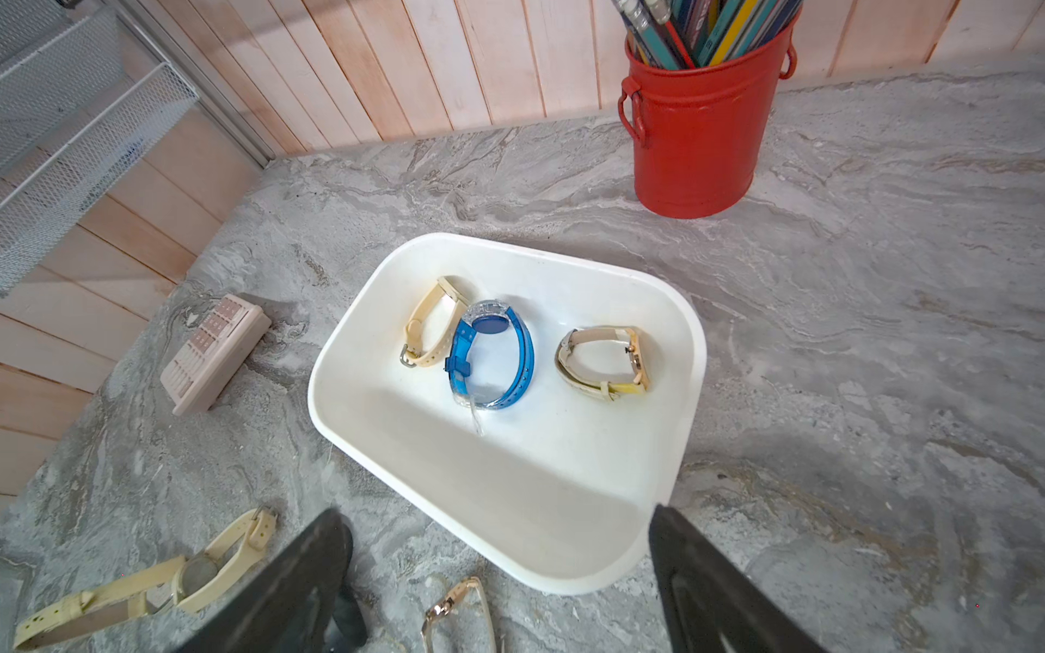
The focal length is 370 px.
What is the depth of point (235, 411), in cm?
38.9
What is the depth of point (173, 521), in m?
0.346
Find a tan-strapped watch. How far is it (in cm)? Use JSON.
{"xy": [607, 390], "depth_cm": 23.9}
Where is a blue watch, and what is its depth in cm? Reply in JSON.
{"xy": [487, 316], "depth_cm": 28.4}
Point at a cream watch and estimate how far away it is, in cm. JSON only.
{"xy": [88, 610], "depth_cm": 26.6}
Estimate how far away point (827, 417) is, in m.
0.209
